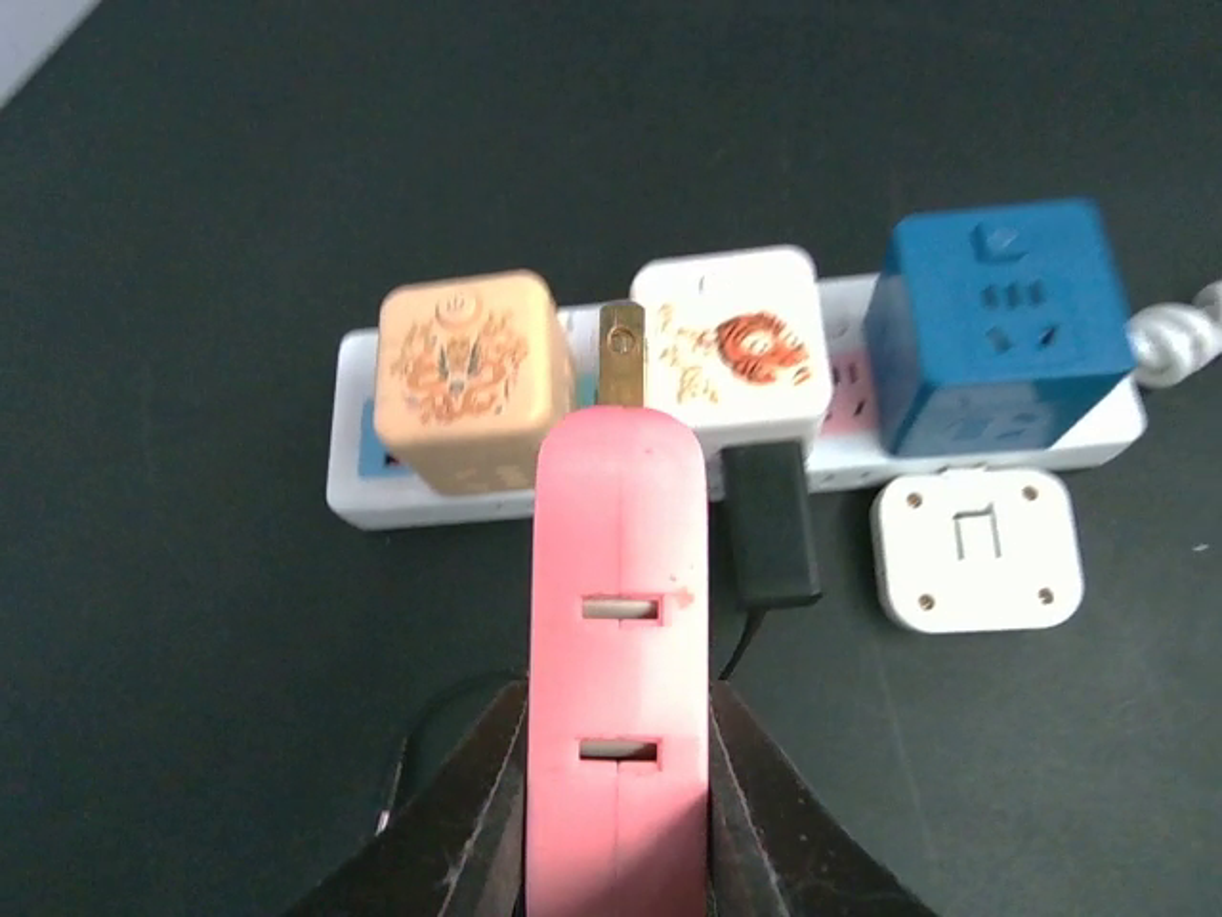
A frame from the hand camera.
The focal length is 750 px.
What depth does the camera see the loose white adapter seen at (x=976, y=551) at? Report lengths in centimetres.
Somewhere near 26.3 cm.
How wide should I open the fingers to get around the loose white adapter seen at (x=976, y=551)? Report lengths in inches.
Looks like 2.7 in.
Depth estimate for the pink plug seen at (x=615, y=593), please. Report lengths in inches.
2.7 in or so.
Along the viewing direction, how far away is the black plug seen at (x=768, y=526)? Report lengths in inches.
The black plug seen at (x=768, y=526) sits about 8.9 in away.
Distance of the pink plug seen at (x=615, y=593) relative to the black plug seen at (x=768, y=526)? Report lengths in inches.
Somewhere around 6.4 in.
